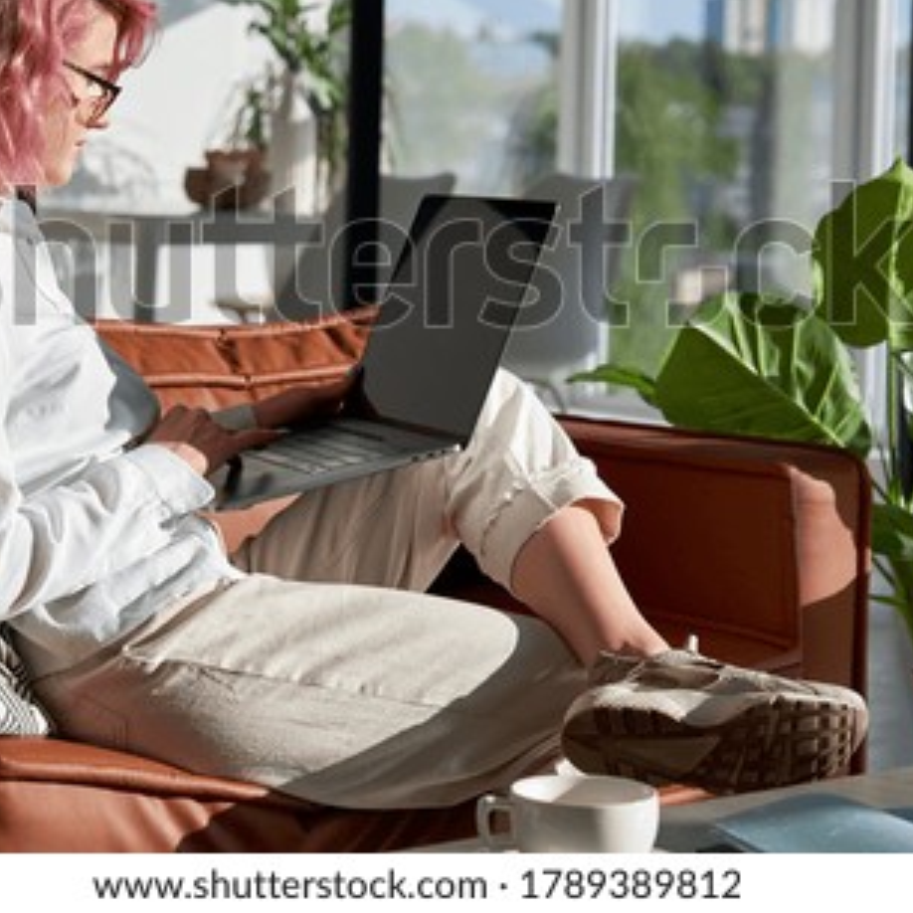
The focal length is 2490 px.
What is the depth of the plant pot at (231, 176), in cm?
516.0
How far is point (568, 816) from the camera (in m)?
1.658
